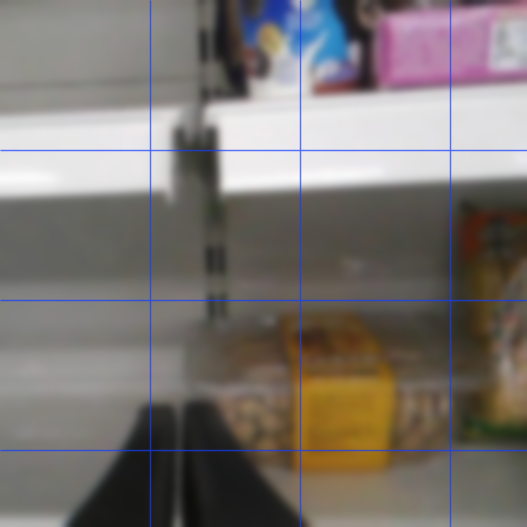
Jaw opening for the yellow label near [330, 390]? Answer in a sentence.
The width across the yellow label near [330, 390] works out to 7.3 cm.
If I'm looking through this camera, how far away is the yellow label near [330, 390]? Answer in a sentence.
The camera is separated from the yellow label near [330, 390] by 48.0 cm.
